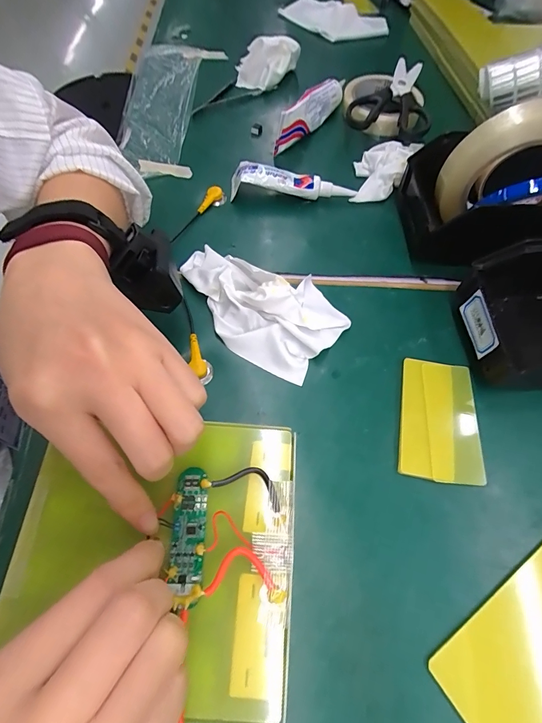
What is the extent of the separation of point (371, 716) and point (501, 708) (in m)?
0.077

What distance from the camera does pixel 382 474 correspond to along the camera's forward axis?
28.1 cm

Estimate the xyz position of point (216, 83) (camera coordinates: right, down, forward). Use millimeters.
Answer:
(-76, -386, 514)

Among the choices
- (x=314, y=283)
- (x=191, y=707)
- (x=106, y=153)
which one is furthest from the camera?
(x=314, y=283)

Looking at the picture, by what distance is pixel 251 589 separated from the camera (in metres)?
0.185

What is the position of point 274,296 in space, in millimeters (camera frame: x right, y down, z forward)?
(3, -53, 301)

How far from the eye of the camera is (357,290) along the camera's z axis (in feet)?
1.149

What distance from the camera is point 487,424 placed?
29.6 centimetres

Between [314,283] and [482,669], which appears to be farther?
[314,283]

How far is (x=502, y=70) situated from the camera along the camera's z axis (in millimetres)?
393

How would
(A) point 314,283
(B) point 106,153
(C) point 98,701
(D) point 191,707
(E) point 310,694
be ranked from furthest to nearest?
(A) point 314,283
(B) point 106,153
(E) point 310,694
(D) point 191,707
(C) point 98,701

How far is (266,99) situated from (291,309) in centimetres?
36.6

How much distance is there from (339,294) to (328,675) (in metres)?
0.284

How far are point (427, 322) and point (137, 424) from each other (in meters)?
0.276

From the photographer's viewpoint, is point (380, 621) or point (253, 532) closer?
point (253, 532)

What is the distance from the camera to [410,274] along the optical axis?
0.357 m

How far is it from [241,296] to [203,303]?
3.9cm

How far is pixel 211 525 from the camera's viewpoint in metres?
0.195

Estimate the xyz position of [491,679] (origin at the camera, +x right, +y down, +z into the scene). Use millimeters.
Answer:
(136, 196, 228)

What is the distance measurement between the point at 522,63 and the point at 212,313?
396 millimetres

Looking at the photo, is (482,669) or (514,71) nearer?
(482,669)

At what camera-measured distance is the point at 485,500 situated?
0.273 metres

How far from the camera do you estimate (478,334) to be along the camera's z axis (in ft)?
0.981
